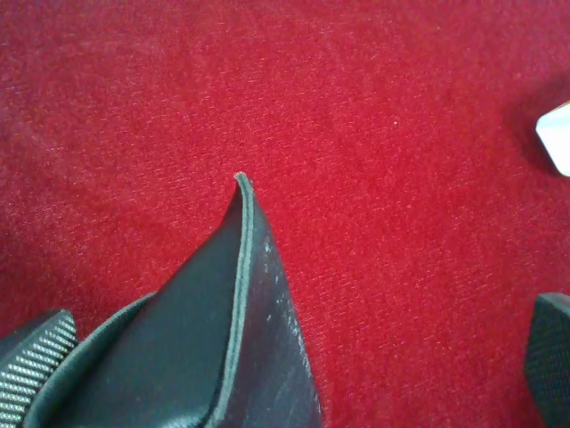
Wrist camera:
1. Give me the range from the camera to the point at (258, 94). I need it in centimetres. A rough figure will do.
29 cm
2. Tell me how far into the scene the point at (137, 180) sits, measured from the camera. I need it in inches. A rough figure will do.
10 in
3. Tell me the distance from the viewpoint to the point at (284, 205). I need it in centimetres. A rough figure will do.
28 cm
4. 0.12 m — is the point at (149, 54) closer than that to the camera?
no
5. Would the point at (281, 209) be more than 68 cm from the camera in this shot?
no
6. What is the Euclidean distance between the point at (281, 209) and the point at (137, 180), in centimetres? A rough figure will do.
7 cm
